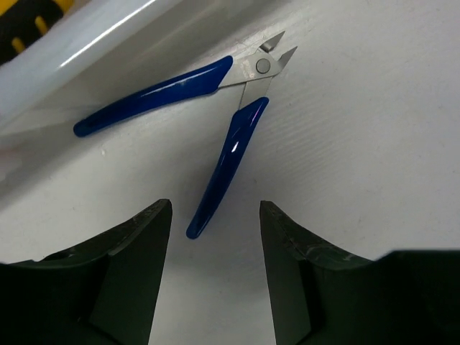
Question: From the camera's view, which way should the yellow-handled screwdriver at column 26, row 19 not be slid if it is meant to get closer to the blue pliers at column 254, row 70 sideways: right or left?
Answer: left

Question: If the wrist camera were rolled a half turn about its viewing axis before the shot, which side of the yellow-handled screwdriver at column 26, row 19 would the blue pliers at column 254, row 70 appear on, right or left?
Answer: left

